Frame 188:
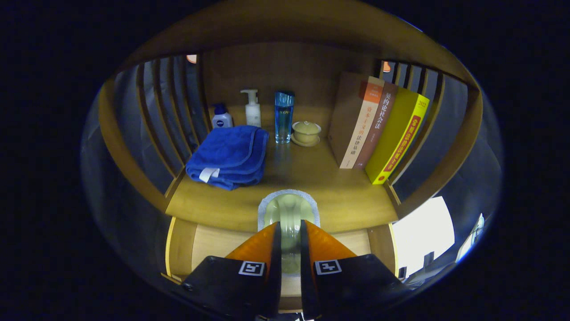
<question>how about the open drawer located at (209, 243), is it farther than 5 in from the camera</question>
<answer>Yes</answer>
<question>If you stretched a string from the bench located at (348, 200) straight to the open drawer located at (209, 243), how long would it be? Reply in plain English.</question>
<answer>Roughly 15.2 in.</answer>
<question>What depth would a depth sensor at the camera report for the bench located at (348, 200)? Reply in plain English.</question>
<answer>Approximately 11.7 in.</answer>
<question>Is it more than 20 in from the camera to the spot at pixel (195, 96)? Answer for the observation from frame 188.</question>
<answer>No</answer>
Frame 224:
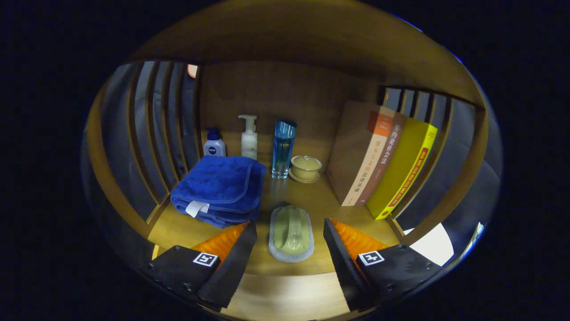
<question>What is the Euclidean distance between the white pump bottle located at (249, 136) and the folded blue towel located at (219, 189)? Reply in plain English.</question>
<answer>7.3 in or so.</answer>
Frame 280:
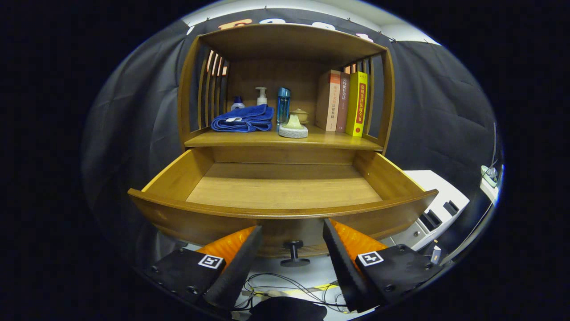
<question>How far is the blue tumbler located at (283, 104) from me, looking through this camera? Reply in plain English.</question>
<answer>Estimated at 22.3 in.</answer>
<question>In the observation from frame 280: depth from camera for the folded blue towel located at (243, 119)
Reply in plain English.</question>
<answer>16.1 in, roughly.</answer>
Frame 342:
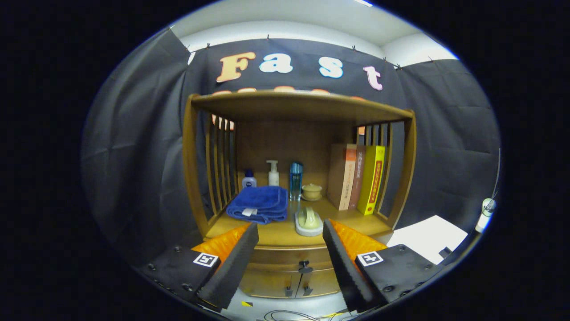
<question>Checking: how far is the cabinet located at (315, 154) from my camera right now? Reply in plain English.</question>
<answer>Somewhere near 25.5 in.</answer>
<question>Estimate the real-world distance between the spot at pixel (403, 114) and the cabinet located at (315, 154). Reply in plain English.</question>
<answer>I'd say 16.9 in.</answer>
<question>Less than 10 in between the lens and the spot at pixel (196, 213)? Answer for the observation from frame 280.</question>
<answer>Yes</answer>
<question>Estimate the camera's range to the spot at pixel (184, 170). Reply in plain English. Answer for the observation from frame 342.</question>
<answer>The camera is 10.4 in from the spot at pixel (184, 170).</answer>
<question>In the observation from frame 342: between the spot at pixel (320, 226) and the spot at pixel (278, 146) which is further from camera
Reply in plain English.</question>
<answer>The spot at pixel (278, 146) is further away.</answer>
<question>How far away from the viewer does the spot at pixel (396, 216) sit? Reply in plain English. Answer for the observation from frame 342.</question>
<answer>That's 12.6 in.</answer>
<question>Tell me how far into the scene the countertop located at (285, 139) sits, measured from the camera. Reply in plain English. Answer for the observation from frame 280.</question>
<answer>Close to 13.7 in.</answer>
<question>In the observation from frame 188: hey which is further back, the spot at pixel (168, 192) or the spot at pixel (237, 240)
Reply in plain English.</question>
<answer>The spot at pixel (237, 240) is farther.</answer>
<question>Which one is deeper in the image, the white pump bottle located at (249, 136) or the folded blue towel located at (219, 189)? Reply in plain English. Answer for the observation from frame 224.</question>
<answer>The white pump bottle is further.</answer>
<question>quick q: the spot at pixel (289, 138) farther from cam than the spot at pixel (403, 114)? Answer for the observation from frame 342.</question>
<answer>Yes</answer>
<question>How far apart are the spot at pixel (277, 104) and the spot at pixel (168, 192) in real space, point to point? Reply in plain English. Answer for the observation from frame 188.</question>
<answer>Best guess: 15.0 in.</answer>
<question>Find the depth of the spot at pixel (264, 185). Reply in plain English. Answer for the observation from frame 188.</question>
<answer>12.6 in, roughly.</answer>
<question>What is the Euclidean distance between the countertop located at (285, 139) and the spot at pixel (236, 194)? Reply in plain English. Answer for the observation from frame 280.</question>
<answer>Around 7.6 in.</answer>
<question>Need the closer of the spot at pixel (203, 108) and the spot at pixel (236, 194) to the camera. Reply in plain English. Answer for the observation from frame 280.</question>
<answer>the spot at pixel (236, 194)</answer>
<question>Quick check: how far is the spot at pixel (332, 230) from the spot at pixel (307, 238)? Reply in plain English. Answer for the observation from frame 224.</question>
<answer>It's about 4.8 in.</answer>
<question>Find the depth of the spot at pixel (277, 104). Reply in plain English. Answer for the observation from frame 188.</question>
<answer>About 13.9 in from the camera.</answer>
